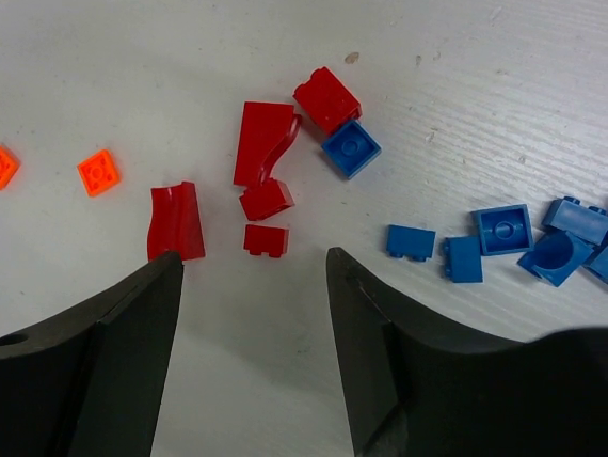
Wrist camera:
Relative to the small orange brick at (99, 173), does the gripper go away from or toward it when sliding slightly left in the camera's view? toward
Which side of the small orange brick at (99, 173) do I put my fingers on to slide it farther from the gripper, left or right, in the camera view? right
